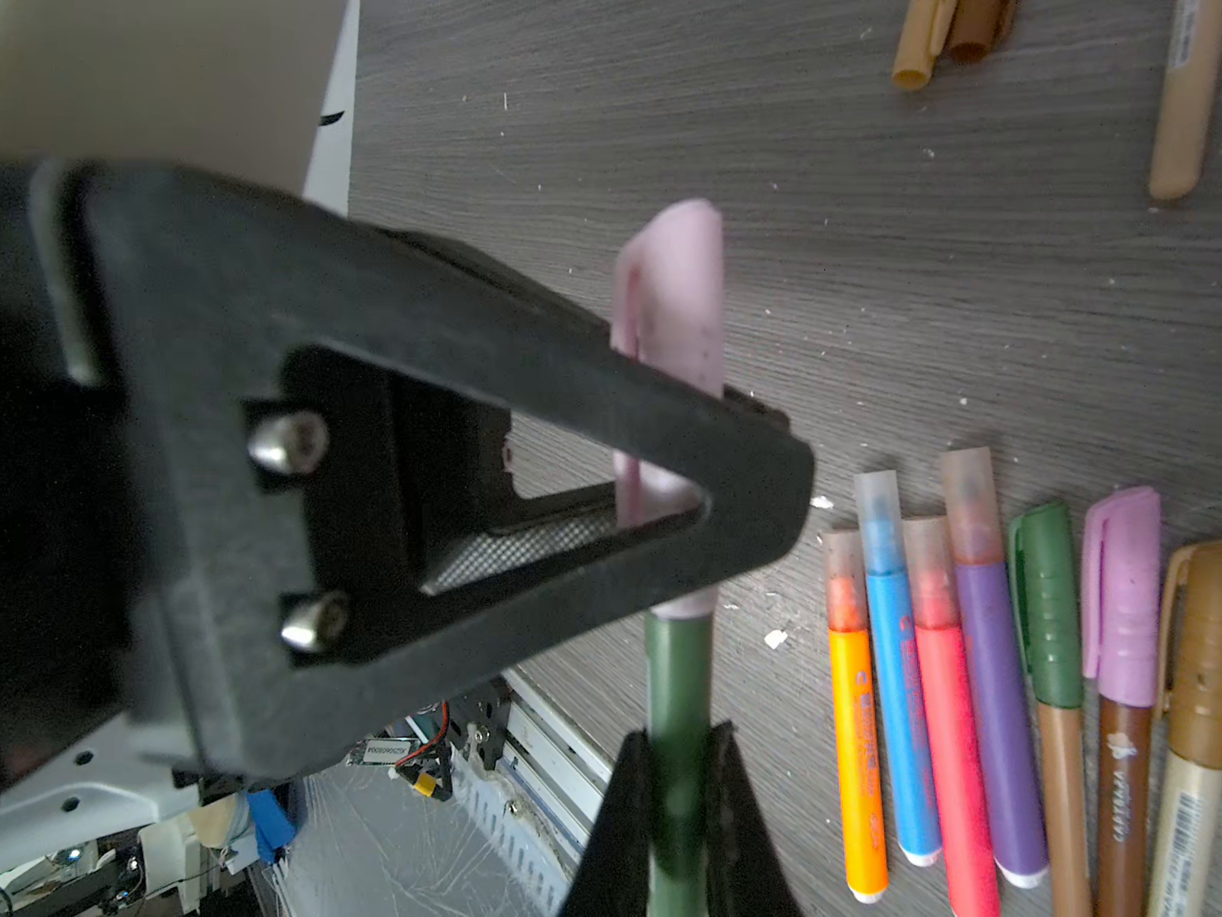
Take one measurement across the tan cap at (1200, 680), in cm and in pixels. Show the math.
Actual span ≈ 5.6 cm
Edge pixels: (1191, 761), (1217, 541)
Apparent span = √((1217 - 1191)² + (761 - 541)²) = 222 px
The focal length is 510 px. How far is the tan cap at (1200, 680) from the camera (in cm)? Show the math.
Distance from the camera = focal length · actual span / apparent span = 510 · 5.6 / 222 = 12.9 cm
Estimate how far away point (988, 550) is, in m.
0.165
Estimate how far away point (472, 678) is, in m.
0.070
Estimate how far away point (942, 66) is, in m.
0.178
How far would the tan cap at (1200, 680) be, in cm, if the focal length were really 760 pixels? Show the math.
Distance from the camera = focal length · actual span / apparent span = 760 · 5.6 / 222 = 19.2 cm
